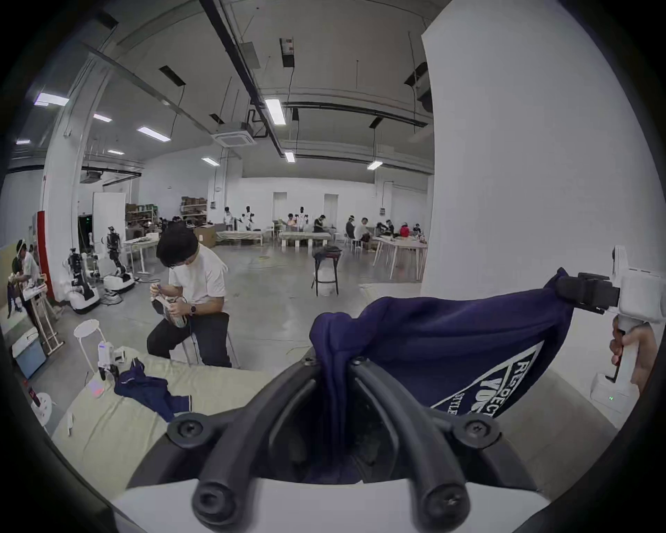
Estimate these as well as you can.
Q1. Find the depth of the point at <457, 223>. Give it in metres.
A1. 0.973 m

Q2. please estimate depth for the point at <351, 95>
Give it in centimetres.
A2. 346.4 cm

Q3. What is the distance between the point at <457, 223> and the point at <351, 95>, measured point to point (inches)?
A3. 177.8 in

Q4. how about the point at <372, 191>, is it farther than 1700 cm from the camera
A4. no

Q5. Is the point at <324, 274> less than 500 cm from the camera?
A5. yes

